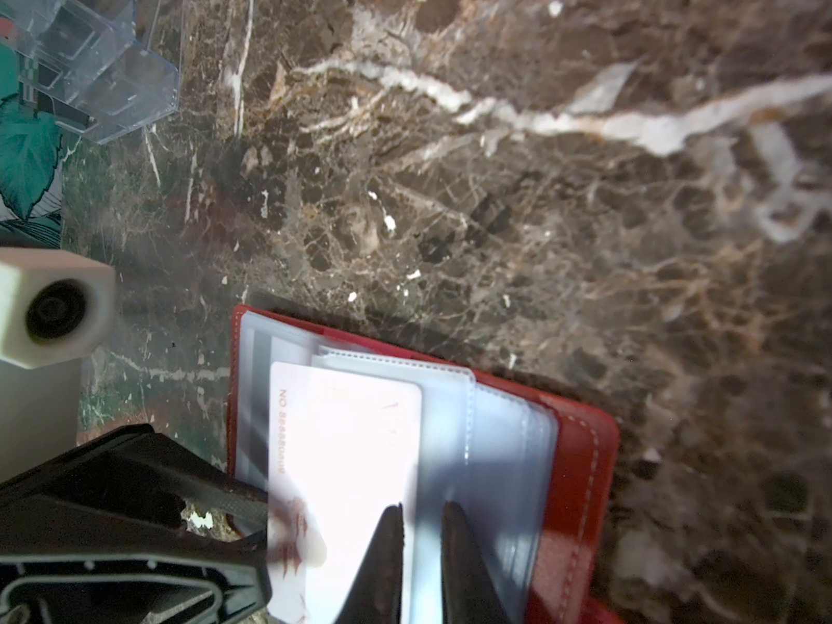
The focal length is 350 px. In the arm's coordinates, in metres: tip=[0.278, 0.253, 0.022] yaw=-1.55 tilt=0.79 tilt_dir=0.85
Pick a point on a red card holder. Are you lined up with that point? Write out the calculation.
Red card holder: pixel (560, 601)
Spot straight below the gripper: (421, 519)
Error right in the image ≈ 0.035 m
Error up in the image ≈ -0.009 m
Image right, in the arm's axes = (cos(yaw), sin(yaw)) = (cos(-1.55), sin(-1.55)) = (0.021, -1.000)
Image up, in the arm's axes = (-sin(yaw), cos(yaw)) = (1.000, 0.021)
Move = error right × image right + error up × image up = 0.035 × (0.021, -1.000) + (-0.009) × (1.000, 0.021) = (-0.008, -0.035) m
New position = tip + move = (0.278, 0.253) + (-0.008, -0.035) = (0.270, 0.218) m
Length of the move = √((-0.008)² + (-0.035)²) = 0.036 m
Lined up (within 0.02 m)? 0.036 ≥ 0.02, so no
